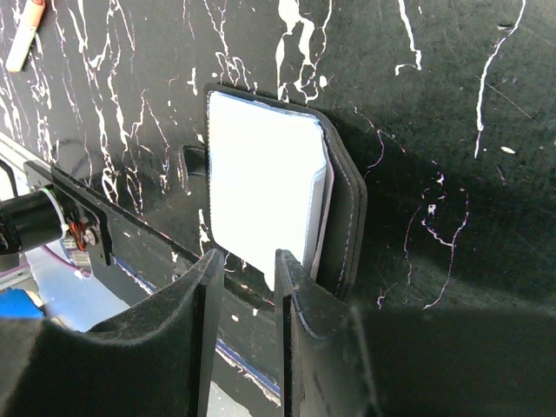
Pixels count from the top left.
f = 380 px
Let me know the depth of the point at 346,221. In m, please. Looks like 0.166 m.
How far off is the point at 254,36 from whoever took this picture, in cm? 18.6 cm.
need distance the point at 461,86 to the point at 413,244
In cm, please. approx 6.8 cm
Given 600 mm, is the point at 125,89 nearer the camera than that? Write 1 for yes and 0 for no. 1
